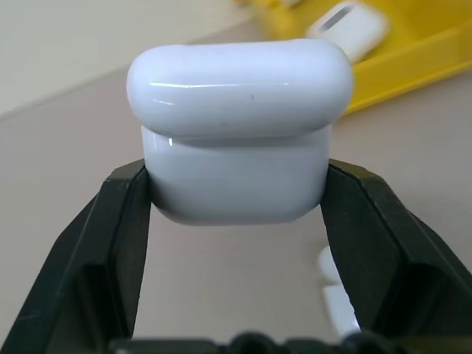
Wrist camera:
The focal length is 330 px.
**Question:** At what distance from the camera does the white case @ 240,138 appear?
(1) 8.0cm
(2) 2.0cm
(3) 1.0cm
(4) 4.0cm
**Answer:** 1

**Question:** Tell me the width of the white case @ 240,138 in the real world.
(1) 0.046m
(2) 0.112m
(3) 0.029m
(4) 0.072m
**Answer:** 1

